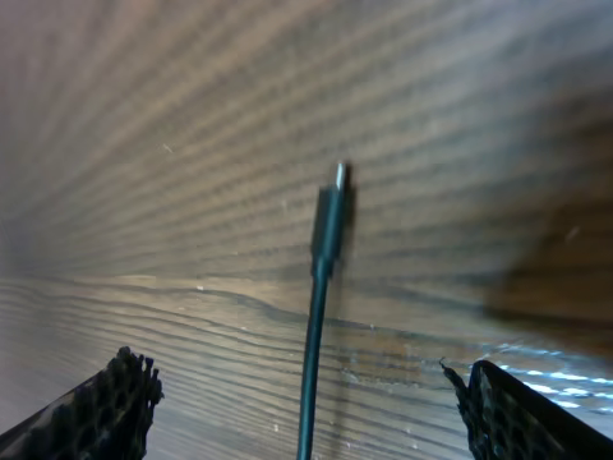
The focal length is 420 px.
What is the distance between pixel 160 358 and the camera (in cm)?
20.9

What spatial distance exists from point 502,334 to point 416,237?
0.110 feet

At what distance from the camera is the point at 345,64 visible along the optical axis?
11.5 cm

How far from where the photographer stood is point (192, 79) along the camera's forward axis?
0.492 ft

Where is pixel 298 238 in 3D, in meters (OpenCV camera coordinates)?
(-0.003, 0.003, 0.139)

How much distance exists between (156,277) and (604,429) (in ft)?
0.567

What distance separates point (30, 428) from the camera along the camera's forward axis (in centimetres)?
6.2

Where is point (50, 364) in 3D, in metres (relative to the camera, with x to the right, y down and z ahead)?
(-0.183, 0.096, 0.298)

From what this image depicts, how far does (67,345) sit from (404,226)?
0.254m

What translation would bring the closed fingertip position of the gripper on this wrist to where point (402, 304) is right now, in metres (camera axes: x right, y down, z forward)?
(0.027, -0.012, 0.028)

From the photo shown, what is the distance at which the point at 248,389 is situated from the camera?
174 mm

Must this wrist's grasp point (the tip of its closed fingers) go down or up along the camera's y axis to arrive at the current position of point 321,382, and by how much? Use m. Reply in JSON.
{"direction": "down", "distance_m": 0.020}

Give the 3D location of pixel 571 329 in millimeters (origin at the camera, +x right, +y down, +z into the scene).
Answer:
(64, 24, 97)

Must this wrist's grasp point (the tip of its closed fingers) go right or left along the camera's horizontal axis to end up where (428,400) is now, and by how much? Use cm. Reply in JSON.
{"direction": "right", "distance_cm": 3.5}

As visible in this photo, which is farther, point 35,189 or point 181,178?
point 35,189

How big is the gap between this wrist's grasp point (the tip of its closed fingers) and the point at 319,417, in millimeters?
69

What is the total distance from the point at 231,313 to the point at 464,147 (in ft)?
0.362

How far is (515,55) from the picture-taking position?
3.58 inches

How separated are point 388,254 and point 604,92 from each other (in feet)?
0.210

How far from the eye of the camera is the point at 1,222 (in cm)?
28.6

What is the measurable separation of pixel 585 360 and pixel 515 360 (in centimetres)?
1.6

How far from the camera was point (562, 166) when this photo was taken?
3.57 inches

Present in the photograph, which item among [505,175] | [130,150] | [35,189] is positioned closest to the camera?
[505,175]

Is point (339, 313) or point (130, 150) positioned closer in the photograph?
point (339, 313)

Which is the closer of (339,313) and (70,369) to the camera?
(339,313)

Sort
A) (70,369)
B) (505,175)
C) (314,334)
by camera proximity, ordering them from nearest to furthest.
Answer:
(505,175) < (314,334) < (70,369)

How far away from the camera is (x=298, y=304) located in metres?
0.146
